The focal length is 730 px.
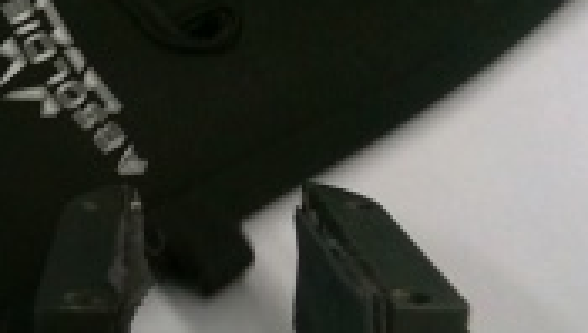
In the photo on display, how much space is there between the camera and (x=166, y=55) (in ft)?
0.433

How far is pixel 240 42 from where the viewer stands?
0.452 ft

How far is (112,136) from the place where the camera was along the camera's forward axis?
119 millimetres

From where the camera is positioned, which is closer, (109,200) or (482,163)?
(109,200)

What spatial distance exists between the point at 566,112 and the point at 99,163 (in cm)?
9.0

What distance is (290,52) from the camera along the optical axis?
0.453ft

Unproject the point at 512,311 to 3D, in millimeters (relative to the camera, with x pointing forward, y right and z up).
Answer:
(131, 36, -25)

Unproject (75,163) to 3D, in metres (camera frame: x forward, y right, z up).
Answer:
(0.116, -0.036, 0.001)

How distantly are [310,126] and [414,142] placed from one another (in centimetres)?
3.1

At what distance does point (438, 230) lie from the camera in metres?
0.137

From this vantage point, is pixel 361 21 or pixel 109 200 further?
pixel 361 21

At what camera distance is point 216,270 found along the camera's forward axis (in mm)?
99

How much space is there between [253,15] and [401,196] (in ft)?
0.143

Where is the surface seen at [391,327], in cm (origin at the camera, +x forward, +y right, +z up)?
(7.3, 0.9, -1.6)

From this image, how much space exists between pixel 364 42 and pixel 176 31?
1.37 inches

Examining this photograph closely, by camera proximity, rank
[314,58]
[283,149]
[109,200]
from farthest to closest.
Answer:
[314,58]
[283,149]
[109,200]

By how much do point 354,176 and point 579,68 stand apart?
5.4 centimetres

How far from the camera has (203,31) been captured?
0.137 m

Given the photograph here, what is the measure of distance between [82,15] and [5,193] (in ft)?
0.122

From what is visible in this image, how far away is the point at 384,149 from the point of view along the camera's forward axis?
142 millimetres

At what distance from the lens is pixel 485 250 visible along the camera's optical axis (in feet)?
0.446

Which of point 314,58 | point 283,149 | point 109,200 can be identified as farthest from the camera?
point 314,58
